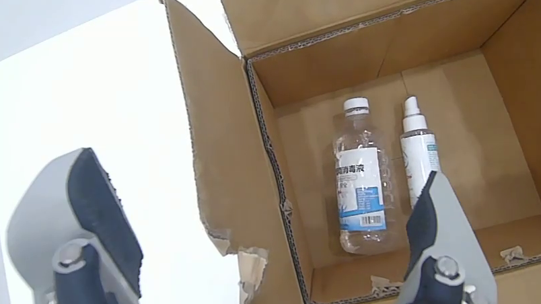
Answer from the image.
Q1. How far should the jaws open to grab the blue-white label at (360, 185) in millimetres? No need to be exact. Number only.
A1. 47

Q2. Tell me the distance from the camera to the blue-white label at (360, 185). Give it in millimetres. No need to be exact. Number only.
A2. 358

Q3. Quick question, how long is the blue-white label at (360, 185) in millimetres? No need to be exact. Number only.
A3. 92

